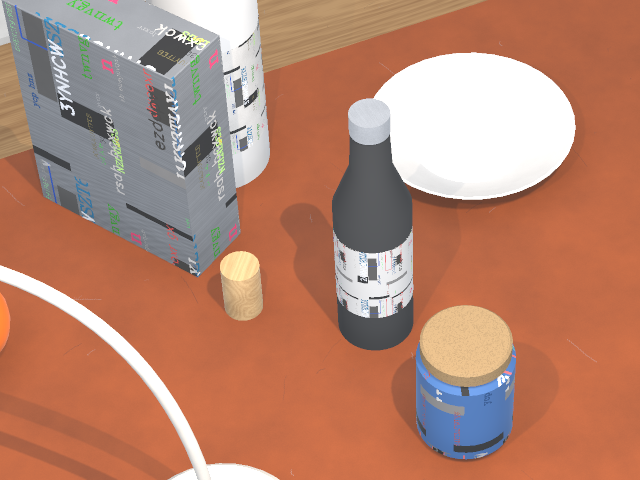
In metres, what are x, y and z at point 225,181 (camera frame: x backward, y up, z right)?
(-1.566, 0.047, -0.076)

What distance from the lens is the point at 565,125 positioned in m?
1.666

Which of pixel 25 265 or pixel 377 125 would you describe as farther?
pixel 25 265

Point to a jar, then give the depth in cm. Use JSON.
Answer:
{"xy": [465, 382], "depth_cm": 139.3}

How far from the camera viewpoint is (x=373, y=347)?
1.535 m

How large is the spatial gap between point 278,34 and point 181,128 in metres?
1.266

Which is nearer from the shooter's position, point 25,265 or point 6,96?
point 25,265

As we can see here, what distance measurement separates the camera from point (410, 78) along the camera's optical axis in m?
1.715

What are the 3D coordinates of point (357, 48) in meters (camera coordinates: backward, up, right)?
(-1.773, 0.174, 0.034)

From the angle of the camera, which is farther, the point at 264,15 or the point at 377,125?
the point at 264,15

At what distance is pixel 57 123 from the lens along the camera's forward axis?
61.83 inches

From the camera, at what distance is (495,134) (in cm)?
168.7

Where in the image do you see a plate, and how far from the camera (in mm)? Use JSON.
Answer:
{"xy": [476, 125], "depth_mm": 1695}

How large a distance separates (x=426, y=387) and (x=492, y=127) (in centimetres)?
35.1

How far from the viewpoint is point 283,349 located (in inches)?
60.73

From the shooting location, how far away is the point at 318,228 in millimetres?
1627

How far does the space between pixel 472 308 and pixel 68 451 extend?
327mm

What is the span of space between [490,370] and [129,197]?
1.169ft

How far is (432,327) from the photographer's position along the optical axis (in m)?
1.418
